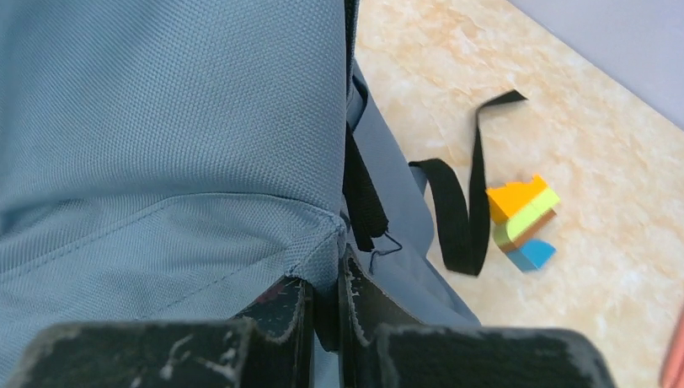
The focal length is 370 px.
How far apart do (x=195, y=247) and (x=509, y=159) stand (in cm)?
41.0

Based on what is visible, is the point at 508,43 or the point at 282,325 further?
the point at 508,43

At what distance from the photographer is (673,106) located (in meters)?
0.471

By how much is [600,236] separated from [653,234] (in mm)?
69

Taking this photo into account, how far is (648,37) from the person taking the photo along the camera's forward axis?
43.8 cm

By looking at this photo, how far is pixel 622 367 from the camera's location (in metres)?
0.390

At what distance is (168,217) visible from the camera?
142 millimetres

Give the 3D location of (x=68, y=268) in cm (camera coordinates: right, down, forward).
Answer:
(-11.2, 3.1, 14.7)

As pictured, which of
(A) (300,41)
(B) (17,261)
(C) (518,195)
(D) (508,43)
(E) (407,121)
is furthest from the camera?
(D) (508,43)

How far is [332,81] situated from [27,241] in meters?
0.141

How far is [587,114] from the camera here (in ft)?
1.567

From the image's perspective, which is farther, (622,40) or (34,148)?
(622,40)

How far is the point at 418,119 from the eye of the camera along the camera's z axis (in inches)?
17.92

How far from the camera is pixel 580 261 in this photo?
16.52 inches

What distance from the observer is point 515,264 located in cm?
41.0

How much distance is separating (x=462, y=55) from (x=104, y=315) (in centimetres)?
48.8

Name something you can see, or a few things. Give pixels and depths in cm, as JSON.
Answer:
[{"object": "black strap", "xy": [453, 220], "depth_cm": 40.8}]

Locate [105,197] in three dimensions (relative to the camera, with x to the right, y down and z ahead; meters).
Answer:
(-0.096, 0.002, 0.145)
